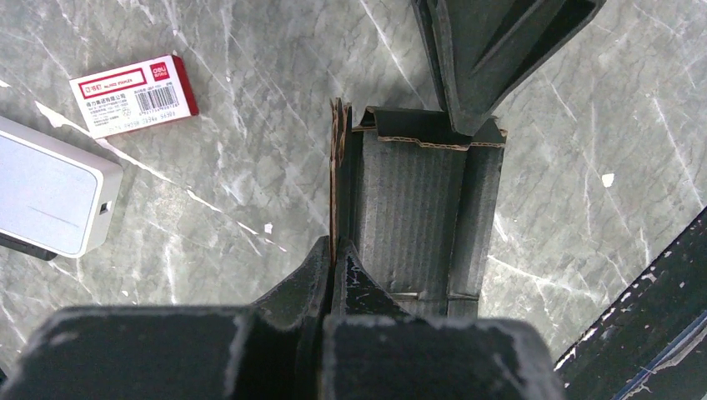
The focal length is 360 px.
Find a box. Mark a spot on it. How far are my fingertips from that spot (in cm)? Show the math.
Where the fingertips would meet: at (337, 244), depth ≈ 14.9 cm
Box: at (136, 96), depth ≈ 22.5 cm
Forward = object depth - fingertip depth = 22.5 - 14.9 = 7.6 cm
Right of the fingertips ≈ -13.0 cm
Down from the fingertips ≈ -8.4 cm
Total distance = sqrt(forward^2 + right^2 + down^2) = sqrt(7.6^2 + (-13.0)^2 + (-8.4)^2) = 17.2 cm
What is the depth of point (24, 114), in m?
0.24
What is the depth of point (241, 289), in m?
0.28
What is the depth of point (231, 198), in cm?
25.8
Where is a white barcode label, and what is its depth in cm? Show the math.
Position in the image: (157, 99)
Edges: (138, 103), (175, 95)
Size in the image = sqrt((175 - 138)^2 + (103 - 95)^2) = 38 px
True size ≈ 2.5 cm
Depth = focal length * true size / size in the image = 360 * 2.5 / 38 = 23.7 cm
